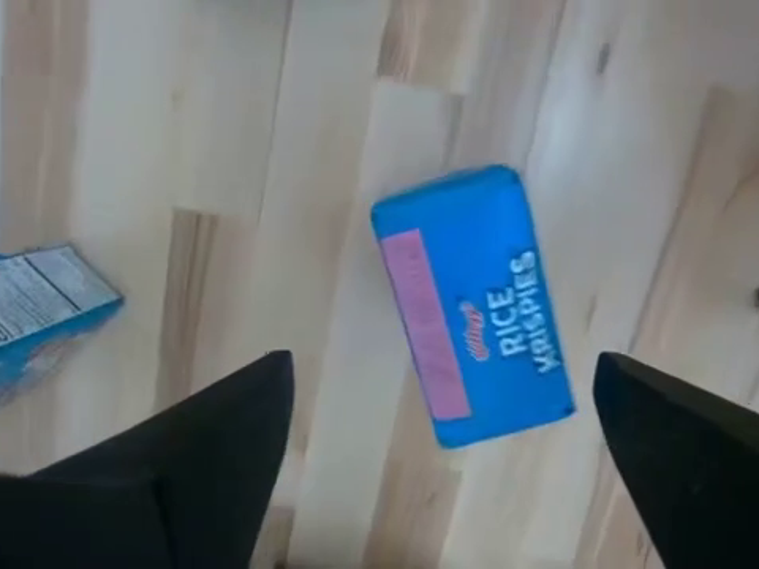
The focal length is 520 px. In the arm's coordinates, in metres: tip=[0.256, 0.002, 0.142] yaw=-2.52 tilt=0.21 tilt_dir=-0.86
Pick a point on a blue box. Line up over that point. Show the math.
Blue box: pixel (454, 228)
Spot straight below the gripper: (439, 339)
Gap right in the image ≈ 0.003 m
Gap up in the image ≈ 0.030 m
Image right, in the arm's axes = (cos(yaw), sin(yaw)) = (cos(-2.52), sin(-2.52)) = (-0.813, -0.582)
Image up, in the arm's axes = (-sin(yaw), cos(yaw)) = (0.582, -0.813)
Move = gap right × image right + gap up × image up = 0.003 × (-0.813, -0.582) + 0.030 × (0.582, -0.813) = (0.015, -0.026) m
Target = tip + move = (0.256, 0.002) + (0.015, -0.026) = (0.271, -0.024) m
Distance to move = √(0.015² + (-0.026)²) = 0.030 m
Lined up before the move (within 0.02 m)? 0.030 ≥ 0.02, so no
